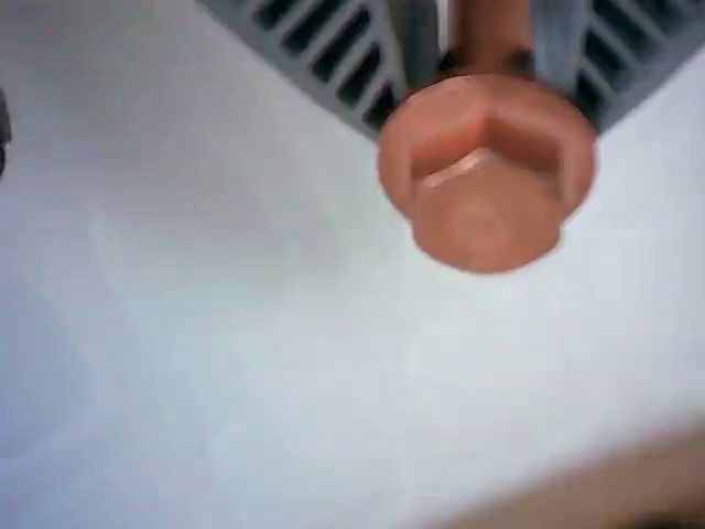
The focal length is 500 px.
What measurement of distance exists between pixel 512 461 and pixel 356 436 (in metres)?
0.093

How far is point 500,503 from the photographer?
0.294 m

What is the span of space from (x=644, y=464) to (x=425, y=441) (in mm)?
129

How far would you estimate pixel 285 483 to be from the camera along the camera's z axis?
0.298 metres

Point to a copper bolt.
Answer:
(485, 166)

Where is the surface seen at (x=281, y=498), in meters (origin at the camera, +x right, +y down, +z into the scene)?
(-0.035, 0.142, 0.297)

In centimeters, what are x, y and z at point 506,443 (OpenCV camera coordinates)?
(9.8, 11.0, 29.8)

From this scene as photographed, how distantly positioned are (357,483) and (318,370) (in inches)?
2.71

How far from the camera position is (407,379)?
30.3 centimetres

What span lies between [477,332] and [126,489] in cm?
23.1

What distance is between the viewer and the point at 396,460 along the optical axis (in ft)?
0.979

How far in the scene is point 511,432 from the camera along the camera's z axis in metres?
0.299

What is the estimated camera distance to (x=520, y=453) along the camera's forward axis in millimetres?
297

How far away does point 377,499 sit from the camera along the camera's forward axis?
296mm

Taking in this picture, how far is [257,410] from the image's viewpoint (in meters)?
0.303
